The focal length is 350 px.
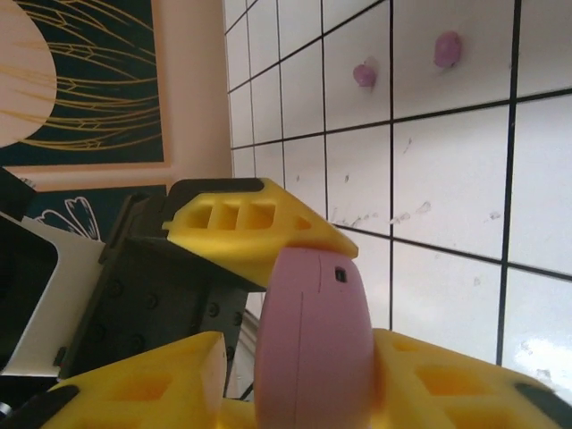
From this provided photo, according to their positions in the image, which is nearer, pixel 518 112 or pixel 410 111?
pixel 518 112

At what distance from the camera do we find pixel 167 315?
0.14m

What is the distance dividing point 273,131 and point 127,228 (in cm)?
38.1

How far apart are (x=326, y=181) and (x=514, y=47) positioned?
215mm

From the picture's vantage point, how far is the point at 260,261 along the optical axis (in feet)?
0.38

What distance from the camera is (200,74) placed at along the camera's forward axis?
2.252 ft

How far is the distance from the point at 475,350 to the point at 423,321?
47 millimetres

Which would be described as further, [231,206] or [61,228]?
[61,228]

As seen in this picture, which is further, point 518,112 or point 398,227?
point 398,227

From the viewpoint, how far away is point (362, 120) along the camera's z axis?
0.33m

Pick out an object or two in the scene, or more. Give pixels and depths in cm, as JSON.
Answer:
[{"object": "pink charging case", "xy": [309, 340], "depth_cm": 7.3}, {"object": "earbuds", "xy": [365, 74], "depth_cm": 30.5}, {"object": "counter", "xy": [447, 179], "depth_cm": 25.4}]

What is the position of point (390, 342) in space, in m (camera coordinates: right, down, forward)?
(0.024, 0.028, 0.079)

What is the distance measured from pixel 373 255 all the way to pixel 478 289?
0.11 metres

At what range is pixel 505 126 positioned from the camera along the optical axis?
0.21 metres

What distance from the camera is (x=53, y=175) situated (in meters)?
0.60

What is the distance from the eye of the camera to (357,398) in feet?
0.23

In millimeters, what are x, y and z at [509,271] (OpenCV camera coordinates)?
(141, 33, 221)

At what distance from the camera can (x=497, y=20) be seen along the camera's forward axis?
0.21m
